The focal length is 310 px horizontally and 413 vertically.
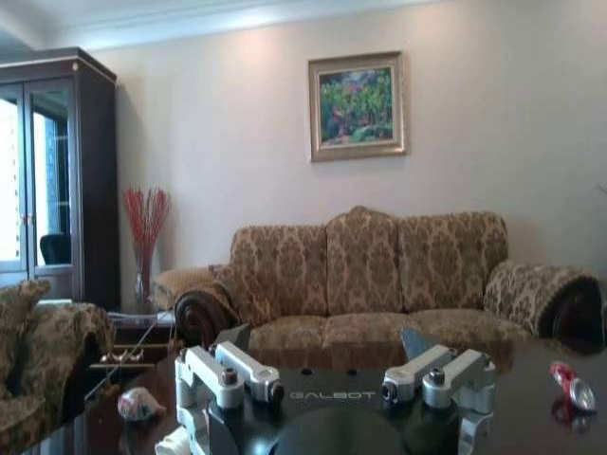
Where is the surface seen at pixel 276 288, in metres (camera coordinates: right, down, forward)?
(-0.221, 0.310, 2.257)

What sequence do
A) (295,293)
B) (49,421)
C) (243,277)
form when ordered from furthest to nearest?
(295,293) → (243,277) → (49,421)

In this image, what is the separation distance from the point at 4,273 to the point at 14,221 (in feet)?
1.04

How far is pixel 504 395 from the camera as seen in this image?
31.04 inches

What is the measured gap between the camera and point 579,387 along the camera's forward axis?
725 mm

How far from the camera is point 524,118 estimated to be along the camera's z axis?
2.45 m

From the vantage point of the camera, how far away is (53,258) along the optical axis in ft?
8.03

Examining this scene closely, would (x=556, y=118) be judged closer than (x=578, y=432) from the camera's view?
No

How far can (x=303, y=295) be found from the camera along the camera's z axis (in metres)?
2.23

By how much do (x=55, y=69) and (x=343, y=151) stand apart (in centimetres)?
237.6

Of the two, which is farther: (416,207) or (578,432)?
(416,207)

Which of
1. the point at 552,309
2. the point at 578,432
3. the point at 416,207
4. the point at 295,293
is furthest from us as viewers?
the point at 416,207

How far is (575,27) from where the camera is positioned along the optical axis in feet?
7.88

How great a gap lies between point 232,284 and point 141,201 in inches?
52.32

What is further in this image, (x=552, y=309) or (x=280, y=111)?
(x=280, y=111)

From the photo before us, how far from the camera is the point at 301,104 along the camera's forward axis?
2669 mm

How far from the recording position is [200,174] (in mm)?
2744

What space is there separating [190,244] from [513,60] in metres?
2.92

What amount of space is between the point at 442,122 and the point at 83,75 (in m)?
2.94

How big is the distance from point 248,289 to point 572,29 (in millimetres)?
2874

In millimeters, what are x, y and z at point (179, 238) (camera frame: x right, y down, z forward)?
(-1126, 43, 2730)

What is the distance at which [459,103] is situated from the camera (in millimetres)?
2518

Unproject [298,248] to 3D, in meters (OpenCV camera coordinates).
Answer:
(-0.064, 0.094, 2.319)
